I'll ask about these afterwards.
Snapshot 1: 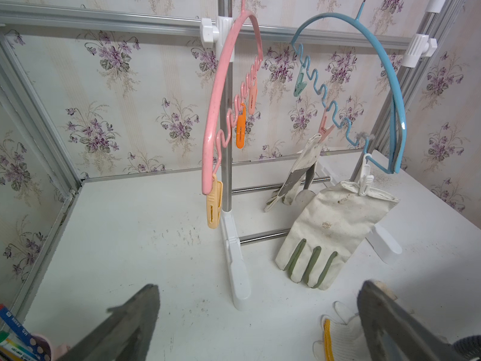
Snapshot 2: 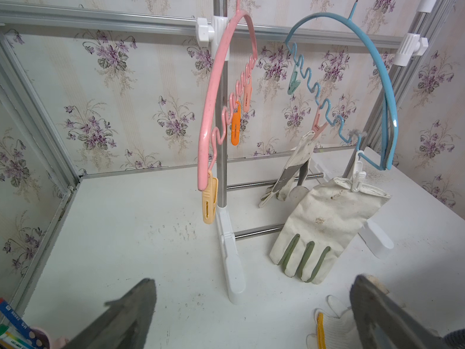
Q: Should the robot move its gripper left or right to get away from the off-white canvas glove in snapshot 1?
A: left
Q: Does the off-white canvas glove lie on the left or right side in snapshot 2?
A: right
